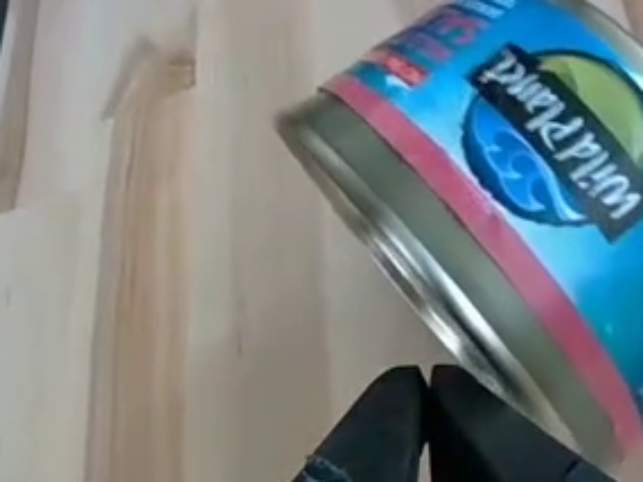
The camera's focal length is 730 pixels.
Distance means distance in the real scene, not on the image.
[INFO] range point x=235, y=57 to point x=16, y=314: 0.111 m.
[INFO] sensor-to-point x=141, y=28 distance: 0.278 m.
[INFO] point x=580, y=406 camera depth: 0.096 m.
